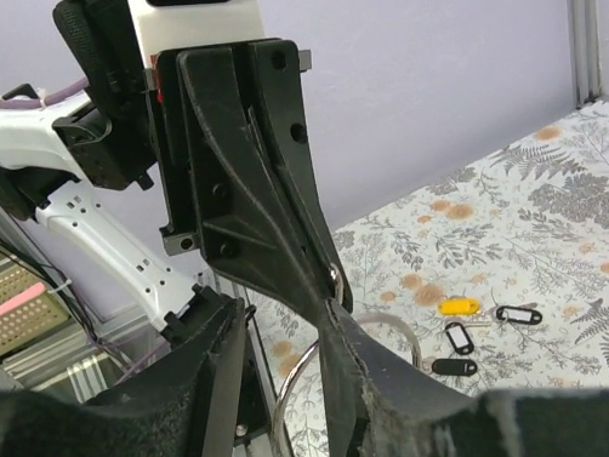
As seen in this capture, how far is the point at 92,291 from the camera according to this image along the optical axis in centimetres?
83.4

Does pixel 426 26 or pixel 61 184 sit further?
pixel 426 26

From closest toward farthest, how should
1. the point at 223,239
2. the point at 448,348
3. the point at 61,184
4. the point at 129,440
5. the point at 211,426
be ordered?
the point at 129,440 < the point at 211,426 < the point at 223,239 < the point at 61,184 < the point at 448,348

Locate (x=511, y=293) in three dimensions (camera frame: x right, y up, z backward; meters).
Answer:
(0.249, -0.079, -0.578)

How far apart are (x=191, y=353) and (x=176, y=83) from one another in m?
0.14

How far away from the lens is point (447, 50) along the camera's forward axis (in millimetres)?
812

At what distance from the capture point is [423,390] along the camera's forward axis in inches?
3.02

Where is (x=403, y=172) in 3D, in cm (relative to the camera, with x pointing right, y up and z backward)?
(18.3, 10.3, -89.5)

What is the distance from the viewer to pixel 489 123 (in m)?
0.90

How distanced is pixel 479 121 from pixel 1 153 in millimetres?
766

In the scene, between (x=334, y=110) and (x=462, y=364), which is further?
(x=334, y=110)

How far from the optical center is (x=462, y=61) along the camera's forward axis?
828 mm

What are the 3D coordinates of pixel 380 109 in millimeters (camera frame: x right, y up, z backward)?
(129, 203, -829)

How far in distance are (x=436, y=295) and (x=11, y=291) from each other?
0.99 meters

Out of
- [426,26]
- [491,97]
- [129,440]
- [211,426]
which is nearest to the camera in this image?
[129,440]

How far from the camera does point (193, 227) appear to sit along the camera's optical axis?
0.23 m

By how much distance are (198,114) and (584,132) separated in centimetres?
79.0

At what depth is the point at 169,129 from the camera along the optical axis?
0.669ft

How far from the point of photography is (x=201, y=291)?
54.1cm

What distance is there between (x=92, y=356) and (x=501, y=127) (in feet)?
2.84

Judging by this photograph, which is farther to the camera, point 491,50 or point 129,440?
point 491,50

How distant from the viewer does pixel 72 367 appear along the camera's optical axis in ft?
2.77
